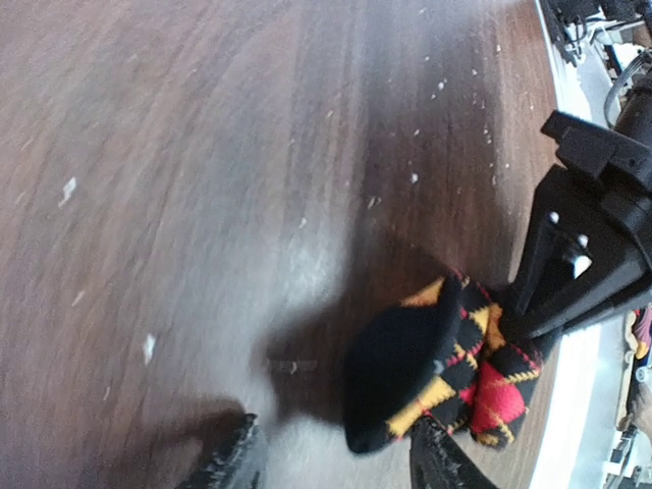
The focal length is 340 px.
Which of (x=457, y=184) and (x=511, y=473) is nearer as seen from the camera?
(x=457, y=184)

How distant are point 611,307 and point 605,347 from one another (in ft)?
1.043

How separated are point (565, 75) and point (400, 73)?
0.332 m

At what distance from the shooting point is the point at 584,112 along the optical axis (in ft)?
1.103

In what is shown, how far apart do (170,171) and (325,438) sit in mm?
100

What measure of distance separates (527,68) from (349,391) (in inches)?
11.53

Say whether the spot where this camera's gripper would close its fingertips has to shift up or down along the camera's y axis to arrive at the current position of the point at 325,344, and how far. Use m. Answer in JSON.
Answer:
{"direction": "up", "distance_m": 0.023}

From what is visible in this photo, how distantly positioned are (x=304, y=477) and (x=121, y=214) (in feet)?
0.338

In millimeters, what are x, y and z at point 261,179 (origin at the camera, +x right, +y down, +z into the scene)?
(-22, -23, 102)

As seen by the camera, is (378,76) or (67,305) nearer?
(67,305)

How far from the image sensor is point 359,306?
0.393 feet

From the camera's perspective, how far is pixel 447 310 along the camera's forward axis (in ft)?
0.387

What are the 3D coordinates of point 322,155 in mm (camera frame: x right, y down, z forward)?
(-4, -34, 115)

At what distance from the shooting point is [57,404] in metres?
0.064

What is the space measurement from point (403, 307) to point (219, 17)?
123mm

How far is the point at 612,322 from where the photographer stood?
0.356 m

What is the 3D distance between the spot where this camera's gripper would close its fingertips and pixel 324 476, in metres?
0.032

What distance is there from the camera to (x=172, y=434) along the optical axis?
8.1cm

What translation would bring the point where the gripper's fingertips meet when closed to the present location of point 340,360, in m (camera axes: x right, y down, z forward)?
(0.001, -0.017, 0.022)

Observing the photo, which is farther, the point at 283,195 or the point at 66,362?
the point at 283,195

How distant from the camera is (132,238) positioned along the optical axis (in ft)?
0.263

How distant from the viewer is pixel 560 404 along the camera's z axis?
239 millimetres

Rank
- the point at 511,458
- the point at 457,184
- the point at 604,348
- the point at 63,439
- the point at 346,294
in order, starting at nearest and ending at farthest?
the point at 63,439 → the point at 346,294 → the point at 457,184 → the point at 511,458 → the point at 604,348

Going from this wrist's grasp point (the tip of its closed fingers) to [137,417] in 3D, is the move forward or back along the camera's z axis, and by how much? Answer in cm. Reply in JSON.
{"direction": "back", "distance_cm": 1.7}

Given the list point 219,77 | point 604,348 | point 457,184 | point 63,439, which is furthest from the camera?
point 604,348

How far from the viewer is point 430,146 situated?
5.80 inches

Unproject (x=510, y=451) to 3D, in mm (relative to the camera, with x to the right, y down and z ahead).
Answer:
(121, 135, 188)
